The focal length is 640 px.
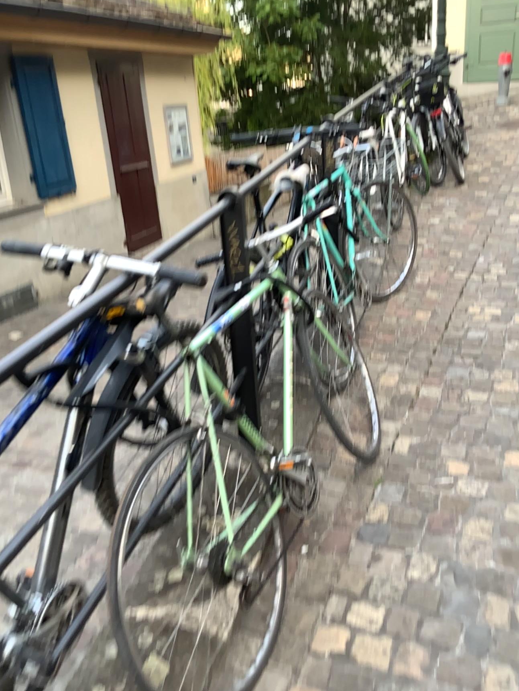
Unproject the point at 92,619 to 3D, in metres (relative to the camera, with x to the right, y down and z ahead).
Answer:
(-0.46, 0.76, 1.79)

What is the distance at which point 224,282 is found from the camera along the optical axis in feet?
6.81

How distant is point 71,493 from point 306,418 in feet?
4.11

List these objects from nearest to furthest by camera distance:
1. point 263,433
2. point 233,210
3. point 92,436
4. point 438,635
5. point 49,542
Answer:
1. point 49,542
2. point 92,436
3. point 438,635
4. point 233,210
5. point 263,433

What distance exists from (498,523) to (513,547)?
110mm

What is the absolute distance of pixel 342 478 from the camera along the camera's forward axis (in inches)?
92.0

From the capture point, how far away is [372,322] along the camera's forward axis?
3453 millimetres

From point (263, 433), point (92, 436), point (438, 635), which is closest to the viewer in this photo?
point (92, 436)

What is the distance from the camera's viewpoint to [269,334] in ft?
7.76

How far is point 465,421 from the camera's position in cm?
255

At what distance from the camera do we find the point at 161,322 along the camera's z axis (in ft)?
5.21

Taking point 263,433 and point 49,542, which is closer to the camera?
point 49,542

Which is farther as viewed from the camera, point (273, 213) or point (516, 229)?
point (516, 229)

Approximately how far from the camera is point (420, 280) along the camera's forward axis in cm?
397

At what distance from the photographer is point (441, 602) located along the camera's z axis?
178 centimetres

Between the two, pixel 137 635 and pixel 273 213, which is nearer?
pixel 137 635

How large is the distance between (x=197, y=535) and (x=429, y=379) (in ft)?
4.82

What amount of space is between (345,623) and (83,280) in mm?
1147

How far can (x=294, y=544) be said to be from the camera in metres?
2.02

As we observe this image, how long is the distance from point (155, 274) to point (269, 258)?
3.02ft

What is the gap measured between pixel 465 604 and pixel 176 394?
99cm

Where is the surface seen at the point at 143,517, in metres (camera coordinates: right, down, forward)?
(-0.31, 0.45, 1.70)

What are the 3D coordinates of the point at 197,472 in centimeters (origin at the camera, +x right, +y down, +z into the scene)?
(-19, 39, 198)
